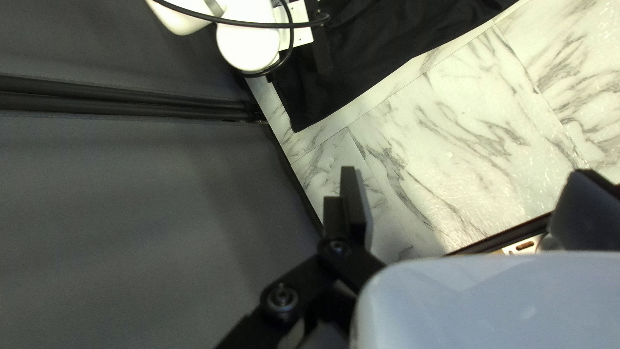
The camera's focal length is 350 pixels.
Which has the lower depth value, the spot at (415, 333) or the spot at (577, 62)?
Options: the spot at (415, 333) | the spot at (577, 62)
the spot at (415, 333)
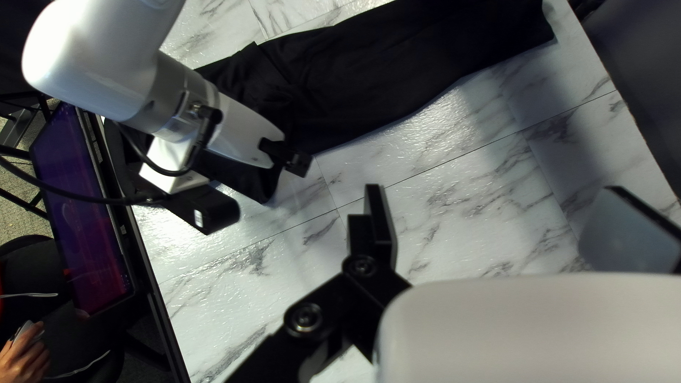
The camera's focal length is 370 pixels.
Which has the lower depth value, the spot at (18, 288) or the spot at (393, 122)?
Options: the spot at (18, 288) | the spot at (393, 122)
the spot at (393, 122)
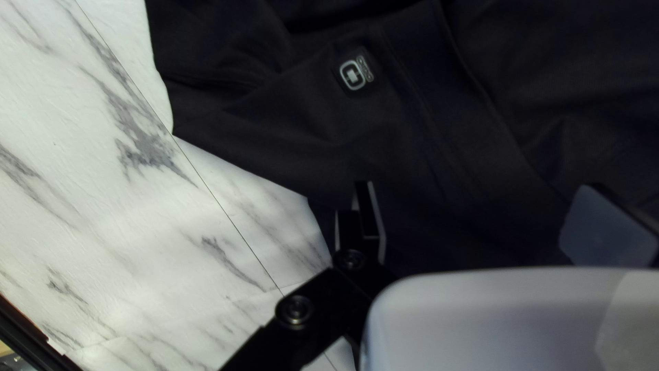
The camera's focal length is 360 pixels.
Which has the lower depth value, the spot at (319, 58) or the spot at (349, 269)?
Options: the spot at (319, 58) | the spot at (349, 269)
the spot at (349, 269)
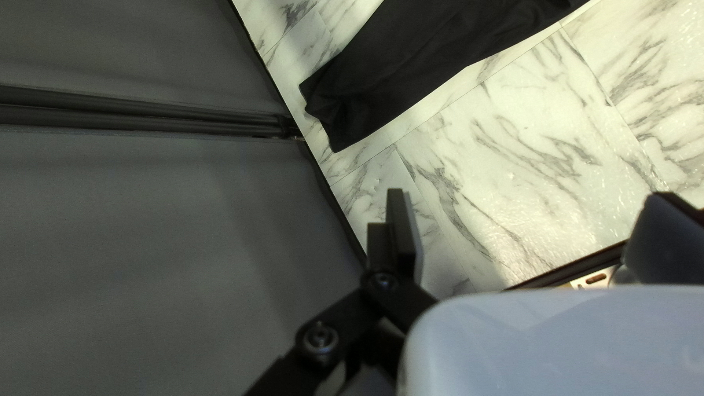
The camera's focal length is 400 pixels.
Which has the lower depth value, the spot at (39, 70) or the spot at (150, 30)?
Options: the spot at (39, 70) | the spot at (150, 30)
the spot at (39, 70)
